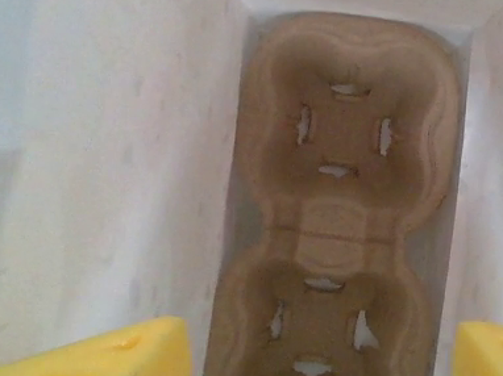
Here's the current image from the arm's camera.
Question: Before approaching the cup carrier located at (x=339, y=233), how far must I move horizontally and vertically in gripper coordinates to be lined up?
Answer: 0.8 centimeters to the right / 7.7 centimeters down

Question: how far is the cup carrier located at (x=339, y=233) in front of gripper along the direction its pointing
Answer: 14.1 centimeters

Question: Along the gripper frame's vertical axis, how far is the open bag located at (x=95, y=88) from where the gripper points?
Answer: 3.7 centimeters up

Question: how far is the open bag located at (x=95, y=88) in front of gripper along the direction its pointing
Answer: 3.0 centimeters

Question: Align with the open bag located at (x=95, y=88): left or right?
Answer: Left

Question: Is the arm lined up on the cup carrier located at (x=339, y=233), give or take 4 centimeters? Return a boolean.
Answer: False

